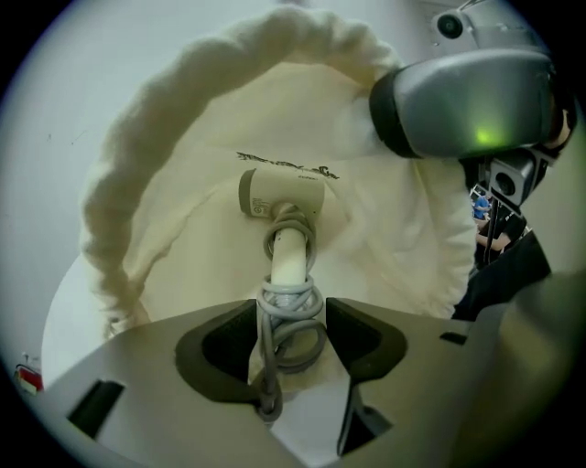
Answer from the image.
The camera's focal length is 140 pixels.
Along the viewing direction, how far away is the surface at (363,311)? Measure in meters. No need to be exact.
0.06
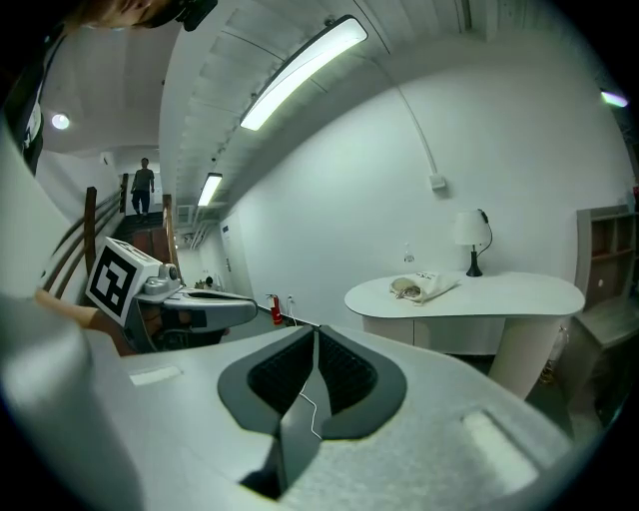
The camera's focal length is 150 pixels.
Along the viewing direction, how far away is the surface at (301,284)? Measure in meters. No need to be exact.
1.78
